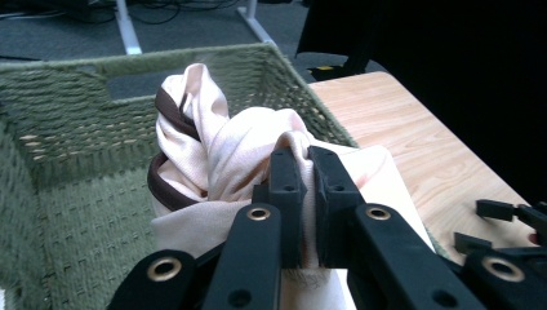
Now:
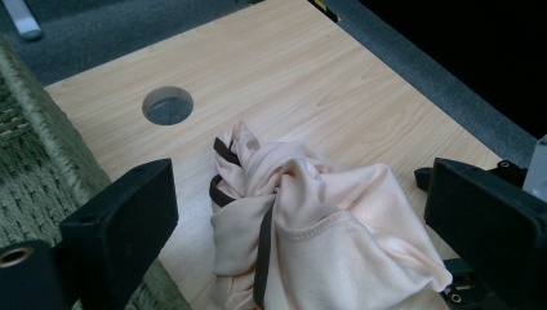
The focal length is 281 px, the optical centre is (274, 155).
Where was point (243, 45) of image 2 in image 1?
[355, 98]
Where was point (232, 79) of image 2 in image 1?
[350, 118]
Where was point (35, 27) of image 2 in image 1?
[140, 52]
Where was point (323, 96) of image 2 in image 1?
[409, 141]
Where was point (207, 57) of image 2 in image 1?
[333, 100]
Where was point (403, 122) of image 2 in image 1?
[464, 170]
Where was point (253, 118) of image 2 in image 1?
[365, 144]
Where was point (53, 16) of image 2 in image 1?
[154, 49]
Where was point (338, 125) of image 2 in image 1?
[420, 162]
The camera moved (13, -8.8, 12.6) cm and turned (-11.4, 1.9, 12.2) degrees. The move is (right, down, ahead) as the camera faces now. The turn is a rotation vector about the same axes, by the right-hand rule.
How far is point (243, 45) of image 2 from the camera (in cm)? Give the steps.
Match in image 1: (355, 98)
Lens distortion: small
Without the rotation = (355, 98) rotated by (11.4, -1.9, -12.2) degrees = (329, 21)
Disparity in x = 329 - 243 = 86 px
Pixels from centre = 329 - 274 = 55 px
Depth = (focal length * move right - pixels from centre * move ahead) / disparity = (281 * 13 - 55 * 12.6) / 86 = (3653 - 693) / 86 = 2960 / 86 = 34.4 cm
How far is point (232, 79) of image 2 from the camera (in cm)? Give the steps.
Match in image 1: (350, 118)
Lens distortion: small
Without the rotation = (350, 118) rotated by (11.4, -1.9, -12.2) degrees = (328, 44)
Disparity in x = 328 - 232 = 96 px
Pixels from centre = 328 - 274 = 54 px
Depth = (focal length * move right - pixels from centre * move ahead) / disparity = (281 * 13 - 54 * 12.6) / 96 = (3653 - 680.4) / 96 = 2972.6 / 96 = 31.0 cm
